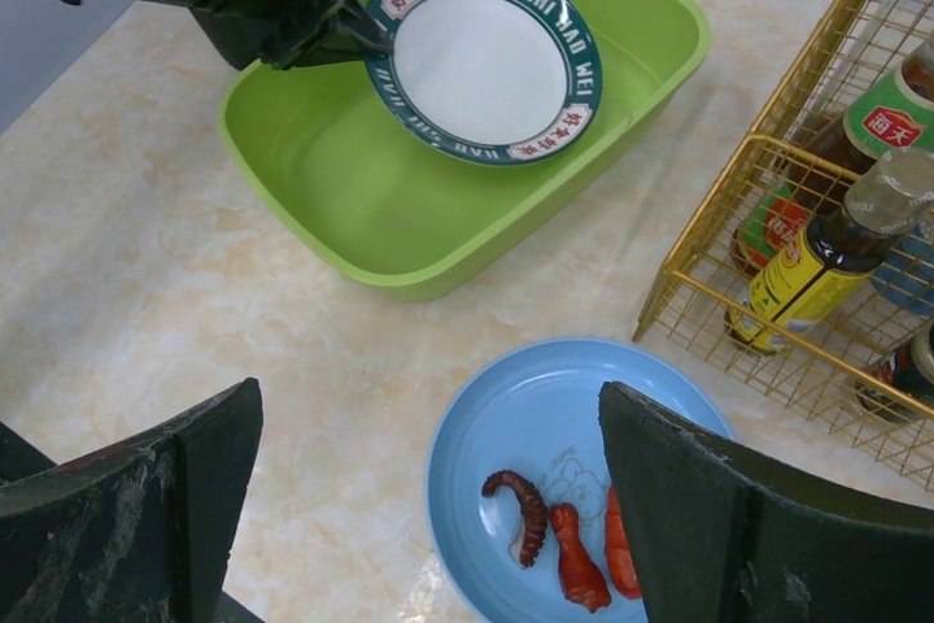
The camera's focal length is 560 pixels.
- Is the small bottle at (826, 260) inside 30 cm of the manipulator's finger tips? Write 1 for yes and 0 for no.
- 1
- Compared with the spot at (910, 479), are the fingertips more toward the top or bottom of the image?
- top
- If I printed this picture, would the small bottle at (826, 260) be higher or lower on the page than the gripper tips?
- higher
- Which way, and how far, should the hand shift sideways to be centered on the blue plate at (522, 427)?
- right: 5.9 cm
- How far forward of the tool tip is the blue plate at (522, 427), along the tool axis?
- approximately 11.2 cm
